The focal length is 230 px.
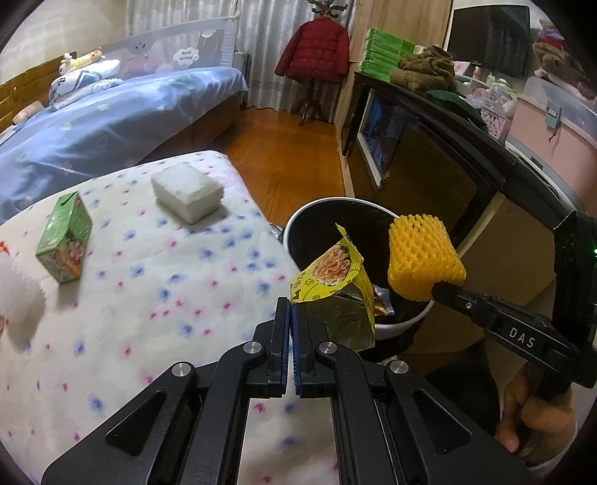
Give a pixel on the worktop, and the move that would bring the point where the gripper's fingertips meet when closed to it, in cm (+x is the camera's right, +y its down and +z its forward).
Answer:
(149, 299), offset (-10.9, 0.8, 2.6)

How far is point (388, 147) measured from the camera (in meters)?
0.672

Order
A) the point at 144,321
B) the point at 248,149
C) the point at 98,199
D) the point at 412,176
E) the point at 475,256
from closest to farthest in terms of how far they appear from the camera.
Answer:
the point at 144,321
the point at 98,199
the point at 475,256
the point at 412,176
the point at 248,149

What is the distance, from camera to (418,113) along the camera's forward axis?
0.420 meters

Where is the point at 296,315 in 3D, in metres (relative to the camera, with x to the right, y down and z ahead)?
(0.004, 0.032, 0.101)

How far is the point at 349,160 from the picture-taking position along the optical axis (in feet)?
3.778

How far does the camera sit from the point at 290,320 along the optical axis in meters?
0.103

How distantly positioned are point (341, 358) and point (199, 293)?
0.132 m

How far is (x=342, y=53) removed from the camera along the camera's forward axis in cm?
135.4

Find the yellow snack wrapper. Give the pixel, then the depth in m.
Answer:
(338, 289), 0.108 m

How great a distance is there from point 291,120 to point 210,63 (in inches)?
38.14

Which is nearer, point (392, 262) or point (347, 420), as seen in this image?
point (347, 420)

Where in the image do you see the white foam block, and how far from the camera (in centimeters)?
(187, 190), 20.7 centimeters

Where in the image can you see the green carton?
[65, 242]

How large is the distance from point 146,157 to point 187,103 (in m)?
0.353

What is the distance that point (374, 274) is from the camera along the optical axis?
34.7cm

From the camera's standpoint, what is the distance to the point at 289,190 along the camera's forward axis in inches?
44.93

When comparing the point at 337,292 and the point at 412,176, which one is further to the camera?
the point at 412,176

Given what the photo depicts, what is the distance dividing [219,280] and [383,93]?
0.878 metres

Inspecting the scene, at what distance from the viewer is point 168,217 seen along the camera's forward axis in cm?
22.0

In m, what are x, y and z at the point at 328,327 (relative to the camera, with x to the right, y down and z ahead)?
(0.021, 0.042, 0.113)

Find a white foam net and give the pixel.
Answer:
(17, 295)
